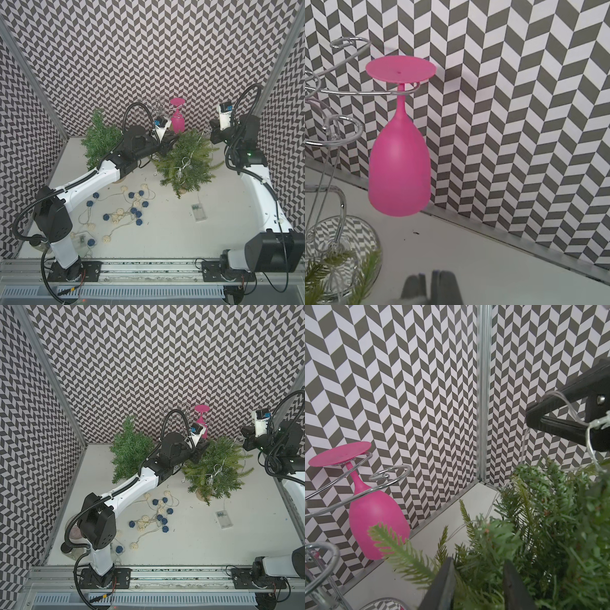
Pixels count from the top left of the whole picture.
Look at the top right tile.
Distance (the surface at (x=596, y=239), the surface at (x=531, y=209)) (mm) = 107
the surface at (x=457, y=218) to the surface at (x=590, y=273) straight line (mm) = 229
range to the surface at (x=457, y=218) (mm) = 610
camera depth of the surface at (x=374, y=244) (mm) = 529
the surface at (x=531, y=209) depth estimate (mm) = 558
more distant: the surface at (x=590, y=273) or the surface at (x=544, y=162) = surface at (x=590, y=273)
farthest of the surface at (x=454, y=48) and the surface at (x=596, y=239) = surface at (x=596, y=239)
